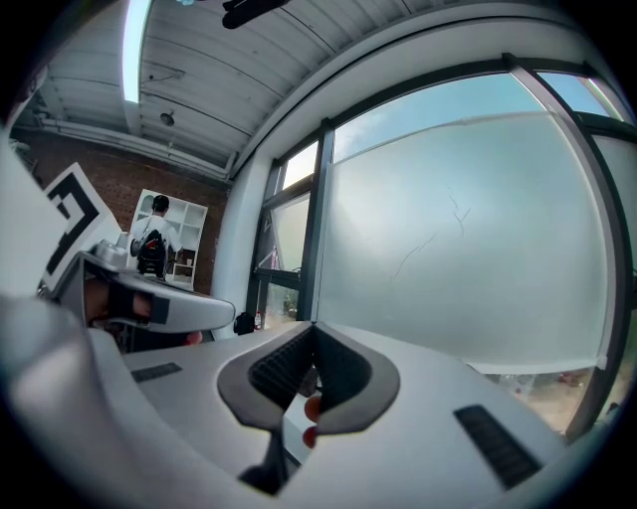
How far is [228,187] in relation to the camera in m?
2.337

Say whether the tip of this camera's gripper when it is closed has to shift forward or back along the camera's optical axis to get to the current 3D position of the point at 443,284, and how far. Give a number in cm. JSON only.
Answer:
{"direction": "forward", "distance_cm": 40.1}

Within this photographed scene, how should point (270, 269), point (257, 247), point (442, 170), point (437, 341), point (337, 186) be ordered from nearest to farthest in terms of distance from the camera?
1. point (437, 341)
2. point (442, 170)
3. point (337, 186)
4. point (270, 269)
5. point (257, 247)

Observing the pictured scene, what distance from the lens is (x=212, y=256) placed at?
2155 millimetres

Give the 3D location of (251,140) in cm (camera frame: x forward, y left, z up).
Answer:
(155.5, 82.0, 138.0)

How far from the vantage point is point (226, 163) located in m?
2.082

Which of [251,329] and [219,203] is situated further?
[219,203]

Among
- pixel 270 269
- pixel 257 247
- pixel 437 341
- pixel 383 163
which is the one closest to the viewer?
pixel 437 341

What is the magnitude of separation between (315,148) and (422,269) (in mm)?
1452

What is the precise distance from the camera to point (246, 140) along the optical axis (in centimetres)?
173.7

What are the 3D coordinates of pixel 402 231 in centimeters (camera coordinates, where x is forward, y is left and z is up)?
(67.2, -41.8, 9.4)

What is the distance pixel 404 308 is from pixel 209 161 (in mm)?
3079

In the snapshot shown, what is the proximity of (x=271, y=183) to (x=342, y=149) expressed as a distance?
3.345ft

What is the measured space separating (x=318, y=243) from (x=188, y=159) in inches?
87.60

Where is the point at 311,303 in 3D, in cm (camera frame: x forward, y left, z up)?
(92.8, 3.6, -34.1)

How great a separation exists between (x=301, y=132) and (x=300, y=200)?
0.774 m

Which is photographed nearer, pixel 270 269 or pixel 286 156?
pixel 270 269

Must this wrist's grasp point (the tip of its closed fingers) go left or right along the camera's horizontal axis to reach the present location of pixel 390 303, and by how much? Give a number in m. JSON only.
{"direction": "right", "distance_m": 0.359}

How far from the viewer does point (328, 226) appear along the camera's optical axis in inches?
40.28

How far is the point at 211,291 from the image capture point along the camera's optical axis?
2.012 metres

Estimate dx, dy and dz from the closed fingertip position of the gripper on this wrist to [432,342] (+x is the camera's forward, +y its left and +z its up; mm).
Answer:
(377, -496, -337)

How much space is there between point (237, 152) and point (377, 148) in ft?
7.217

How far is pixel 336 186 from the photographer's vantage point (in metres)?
1.032

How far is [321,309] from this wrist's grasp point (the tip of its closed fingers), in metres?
0.897

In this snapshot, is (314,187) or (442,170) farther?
(314,187)

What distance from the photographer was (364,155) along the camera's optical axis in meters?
0.898

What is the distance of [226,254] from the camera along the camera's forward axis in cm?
157.1
